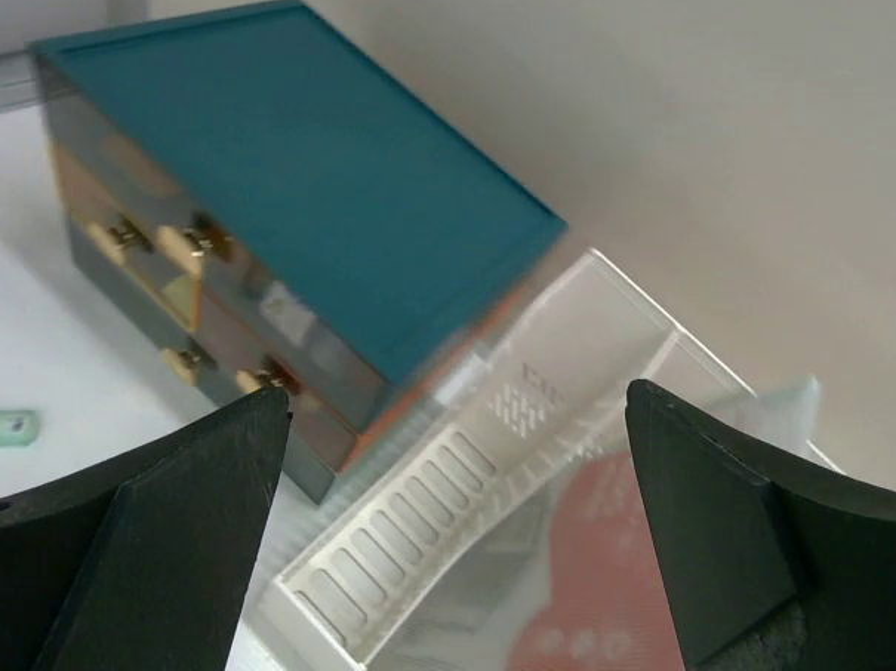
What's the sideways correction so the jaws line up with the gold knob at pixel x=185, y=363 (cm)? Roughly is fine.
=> 23 cm left
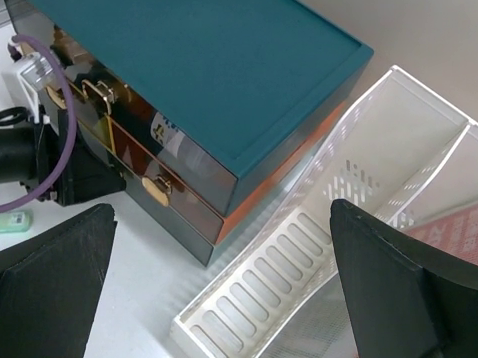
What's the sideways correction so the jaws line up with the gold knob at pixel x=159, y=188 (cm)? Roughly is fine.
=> 7 cm left
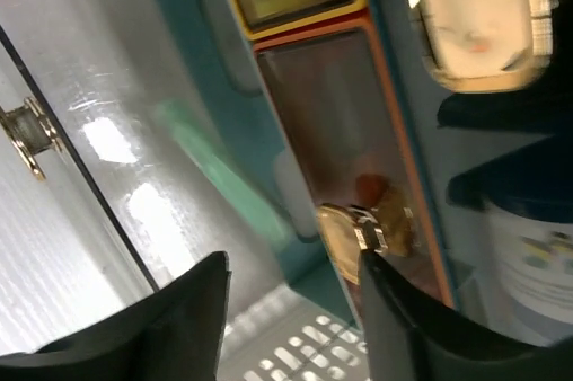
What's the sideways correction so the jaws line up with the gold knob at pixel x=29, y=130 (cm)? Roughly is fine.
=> 11 cm left
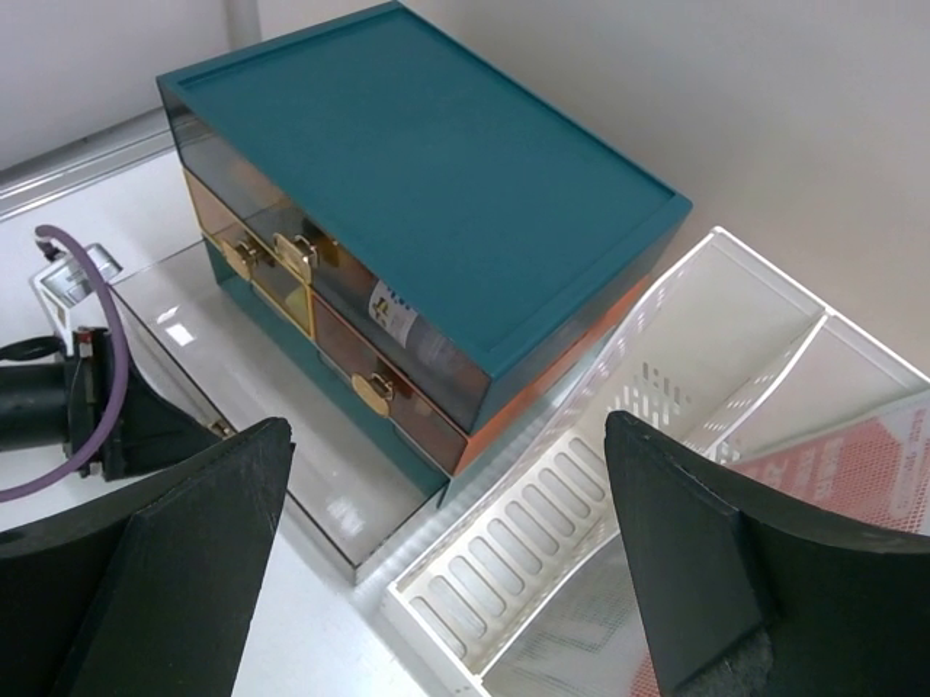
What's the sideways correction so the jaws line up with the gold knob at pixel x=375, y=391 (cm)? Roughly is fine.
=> 6 cm left
